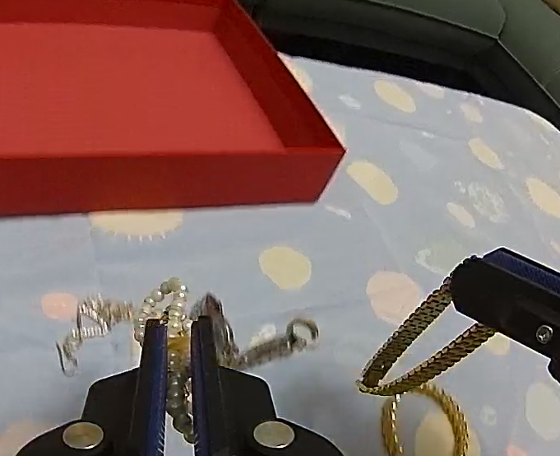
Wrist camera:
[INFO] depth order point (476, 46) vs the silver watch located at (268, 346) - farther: point (476, 46)
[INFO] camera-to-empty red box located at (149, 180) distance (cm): 28.3
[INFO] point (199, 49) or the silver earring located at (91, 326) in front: silver earring located at (91, 326)
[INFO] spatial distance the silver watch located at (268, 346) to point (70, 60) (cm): 28.5
